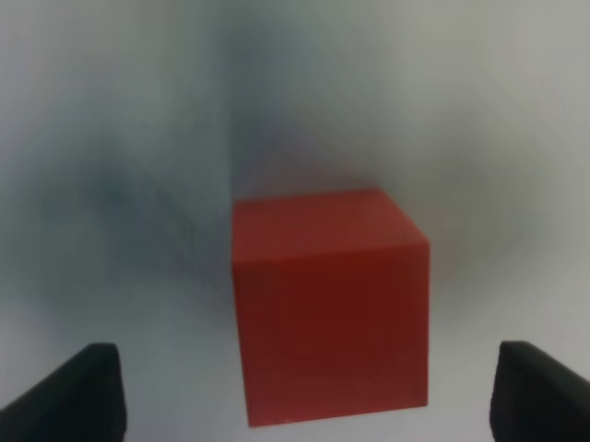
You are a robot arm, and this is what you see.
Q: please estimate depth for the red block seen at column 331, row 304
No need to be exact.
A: around 12 centimetres
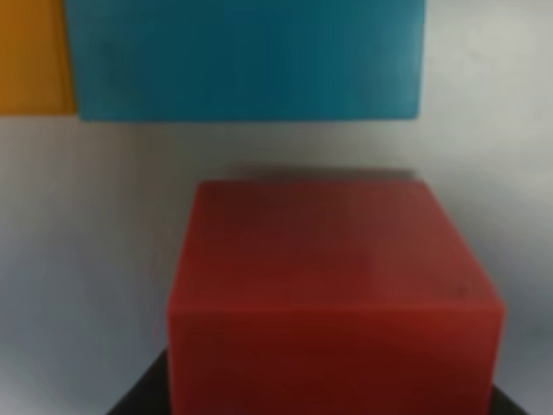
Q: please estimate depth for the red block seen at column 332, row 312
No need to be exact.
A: around 8 centimetres
